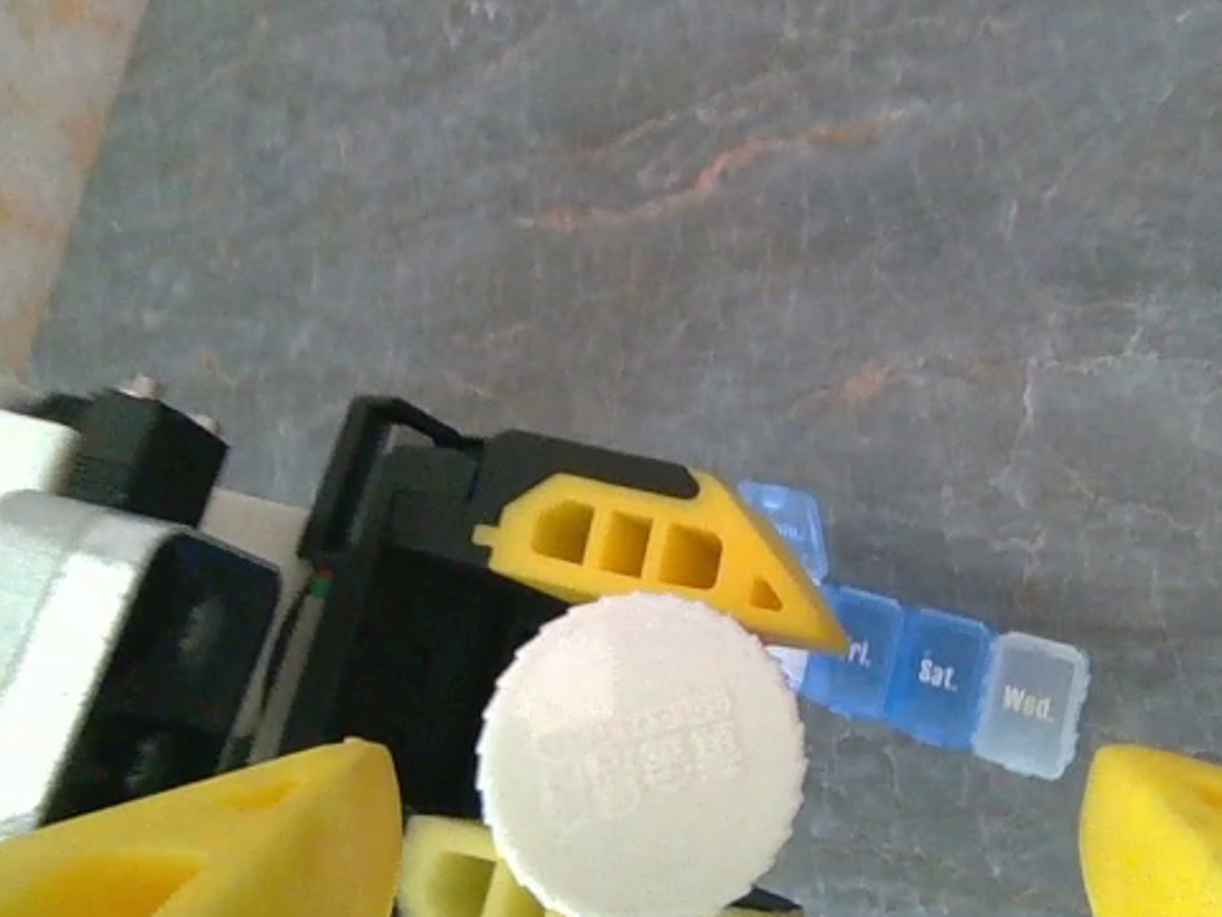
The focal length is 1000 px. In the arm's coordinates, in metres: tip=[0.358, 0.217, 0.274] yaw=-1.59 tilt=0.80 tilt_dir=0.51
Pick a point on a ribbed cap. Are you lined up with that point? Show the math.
Ribbed cap: pixel (640, 765)
Spot straight below the gripper: (1112, 679)
Offset right in the image ≈ -0.026 m
Offset up in the image ≈ -0.001 m
Image right, in the arm's axes = (cos(yaw), sin(yaw)) = (cos(-1.59), sin(-1.59)) = (-0.019, -1.000)
Image up, in the arm's axes = (-sin(yaw), cos(yaw)) = (1.000, -0.019)
Move = offset right * image right + offset up * image up = -0.026 * (-0.019, -1.000) + (-0.001) * (1.000, -0.019) = (-0.001, 0.026) m
Goal = tip + move = (0.358, 0.217) + (-0.001, 0.026) = (0.357, 0.243) m
Distance to move = sqrt((-0.001)^2 + 0.026^2) = 0.026 m
Lined up (within 0.02 m)? 0.026 >= 0.02, so no
